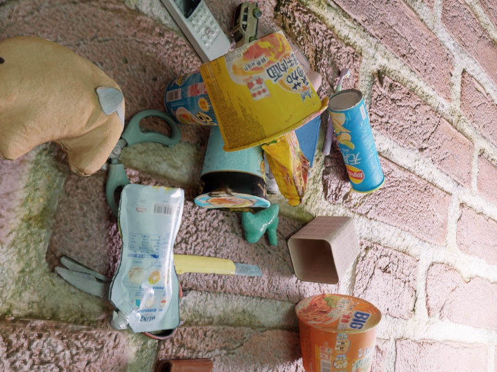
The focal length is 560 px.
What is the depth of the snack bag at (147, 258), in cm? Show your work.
Edges: (149, 184), (143, 332)
Actual size across the view ≈ 19.1 cm
Size in the image = √((149 - 143)² + (332 - 184)²) = 148 px
Distance from the camera = focal length · actual size / size in the image = 560 · 19.1 / 148 = 72.3 cm
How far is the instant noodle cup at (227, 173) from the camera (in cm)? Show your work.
Edges: (217, 126), (217, 209)
Actual size across the view ≈ 12.3 cm
Size in the image = 209 - 126 = 83 px
Distance from the camera = focal length · actual size / size in the image = 560 · 12.3 / 83 = 83.0 cm
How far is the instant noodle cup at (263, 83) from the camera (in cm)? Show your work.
Edges: (224, 149), (327, 100)
Actual size across the view ≈ 13.9 cm
Size in the image = √((327 - 224)² + (149 - 100)²) = 114 px
Distance from the camera = focal length · actual size / size in the image = 560 · 13.9 / 114 = 68.3 cm
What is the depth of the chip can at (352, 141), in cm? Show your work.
Edges: (342, 89), (369, 192)
Actual size across the view ≈ 20.9 cm
Size in the image = √((369 - 342)² + (192 - 89)²) = 106 px
Distance from the camera = focal length · actual size / size in the image = 560 · 20.9 / 106 = 110.4 cm
